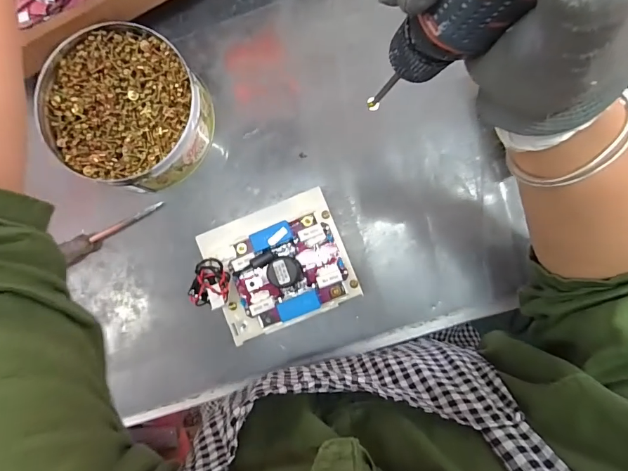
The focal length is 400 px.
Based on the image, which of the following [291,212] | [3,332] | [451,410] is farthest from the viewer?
[291,212]

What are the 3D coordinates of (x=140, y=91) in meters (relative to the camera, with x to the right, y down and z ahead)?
(-0.165, -0.137, 0.381)

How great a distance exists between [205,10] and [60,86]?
165 millimetres

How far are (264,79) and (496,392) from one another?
0.35m

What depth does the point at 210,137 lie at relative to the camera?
412 mm

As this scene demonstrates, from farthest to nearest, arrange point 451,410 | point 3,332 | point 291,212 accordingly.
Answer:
point 291,212 → point 451,410 → point 3,332

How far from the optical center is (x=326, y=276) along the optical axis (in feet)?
1.18

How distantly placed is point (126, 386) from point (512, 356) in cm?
36.1

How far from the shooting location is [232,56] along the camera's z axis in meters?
0.42

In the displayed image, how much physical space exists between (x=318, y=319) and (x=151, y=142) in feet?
0.77

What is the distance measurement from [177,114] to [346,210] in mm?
186

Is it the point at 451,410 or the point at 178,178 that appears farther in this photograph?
the point at 178,178

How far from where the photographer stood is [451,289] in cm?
39.8

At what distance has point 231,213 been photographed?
41.4 centimetres

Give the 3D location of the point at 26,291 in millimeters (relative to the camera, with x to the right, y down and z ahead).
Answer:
(-146, 28, 202)

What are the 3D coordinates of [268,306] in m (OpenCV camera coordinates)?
(-0.041, 0.064, 0.359)

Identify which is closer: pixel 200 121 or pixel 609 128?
pixel 609 128

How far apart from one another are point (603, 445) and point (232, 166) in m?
0.36

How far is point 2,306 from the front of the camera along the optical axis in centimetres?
18.8

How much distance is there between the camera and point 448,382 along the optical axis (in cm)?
27.5

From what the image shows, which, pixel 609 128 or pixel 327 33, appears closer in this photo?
pixel 609 128

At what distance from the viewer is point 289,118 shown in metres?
0.41

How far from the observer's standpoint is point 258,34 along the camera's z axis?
1.372ft
